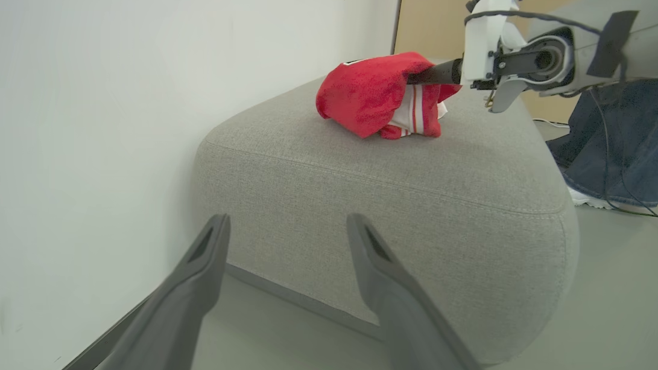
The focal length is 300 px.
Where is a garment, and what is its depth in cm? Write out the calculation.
Position in the image: (364, 92)
Opposite edges: (385, 56), (390, 138)
Size in the image = √((390 - 385)² + (138 - 56)²) = 82 px
Real size ≈ 10.8 cm
Distance = focal length × real size / size in the image = 300 × 10.8 / 82 = 39.5 cm
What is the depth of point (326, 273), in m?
0.412
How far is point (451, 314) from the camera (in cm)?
35.0
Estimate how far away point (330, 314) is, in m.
0.525
